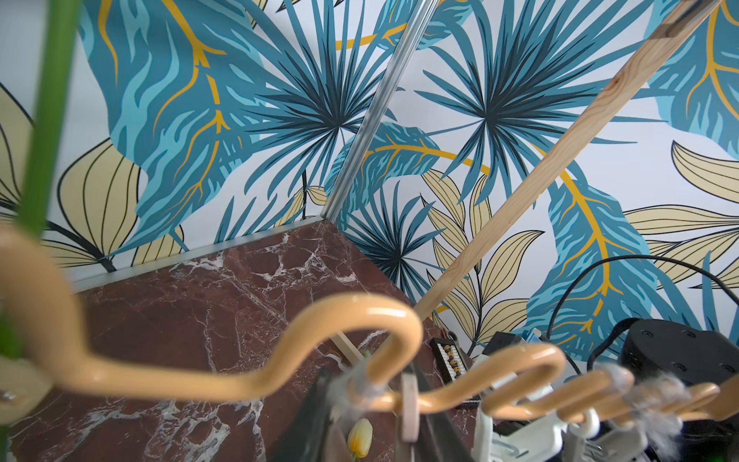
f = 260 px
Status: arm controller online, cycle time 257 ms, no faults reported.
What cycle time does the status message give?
257 ms
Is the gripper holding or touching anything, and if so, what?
It seems to be touching the wavy tan rod.
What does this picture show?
It shows a close view of a wavy tan rod in front of a reddish-brown marbled surface and a wall with a large leaf print.
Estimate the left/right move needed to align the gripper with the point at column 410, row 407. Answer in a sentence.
The left/right gap between the gripper fingers and the point at column 410, row 407 measures 12 mm right.
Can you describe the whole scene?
A shiny tan rod bent into a row of loops runs across the front of the view, with some white fluff caught on it. Behind it are a dark reddish-brown marbled surface with white veins, a wooden pole set at a slant, and some dark equipment with black cables on the right. The wall behind is covered in a bold leaf pattern in teal, yellow and cream.
